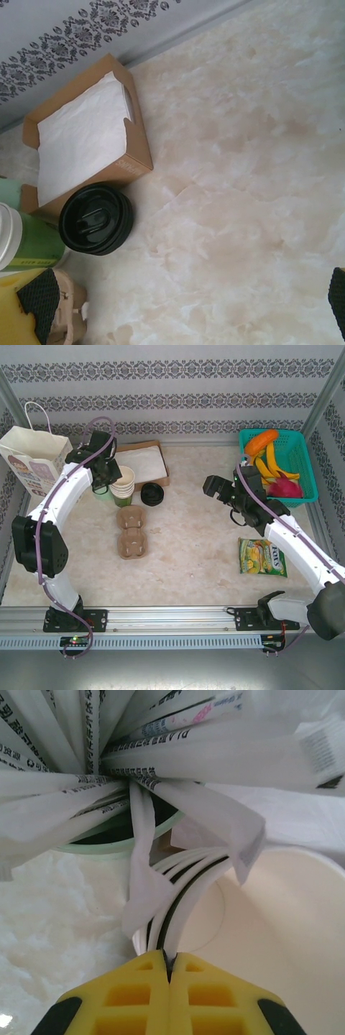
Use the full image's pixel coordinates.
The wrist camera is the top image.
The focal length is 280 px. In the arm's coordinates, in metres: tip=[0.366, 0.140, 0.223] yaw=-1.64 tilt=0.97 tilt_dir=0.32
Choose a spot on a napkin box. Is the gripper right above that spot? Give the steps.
Napkin box: at (85, 144)
Where the gripper would land: (302, 292)
Offset right in the picture ≈ -0.285 m
Offset up in the picture ≈ 0.220 m
Picture right, in the arm's axes = (cos(yaw), sin(yaw)) = (cos(-1.64), sin(-1.64)) = (-0.069, -0.998)
Picture up, in the arm's axes = (-sin(yaw), cos(yaw)) = (0.998, -0.069)
Move = offset right × picture right + offset up × picture up = -0.285 × (-0.069, -0.998) + 0.220 × (0.998, -0.069) = (0.239, 0.269) m
Goal = tip + move = (0.366, 0.140) + (0.239, 0.269) = (0.605, 0.409) m
Distance to move = √(0.239² + 0.269²) = 0.360 m
Lined up (within 0.02 m)? 0.360 ≥ 0.02, so no
